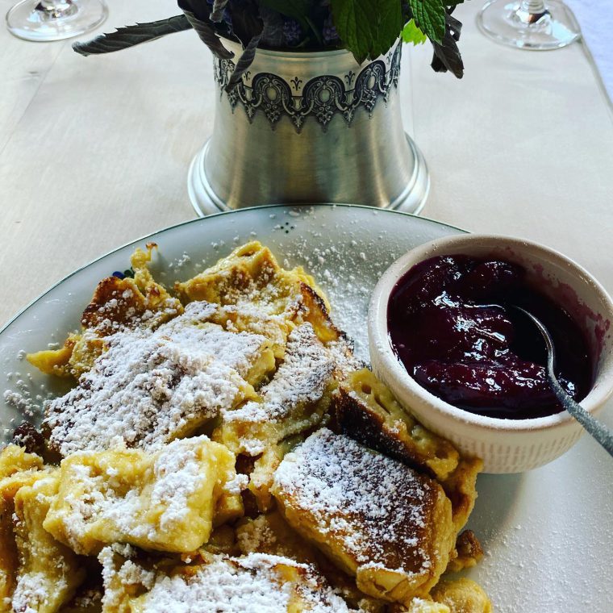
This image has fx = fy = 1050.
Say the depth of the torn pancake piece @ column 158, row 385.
38.4cm
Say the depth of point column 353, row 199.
49.5cm
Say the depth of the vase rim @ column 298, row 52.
42.4cm
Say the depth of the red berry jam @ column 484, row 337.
37.1cm
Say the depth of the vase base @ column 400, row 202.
51.3cm
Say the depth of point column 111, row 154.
58.2cm
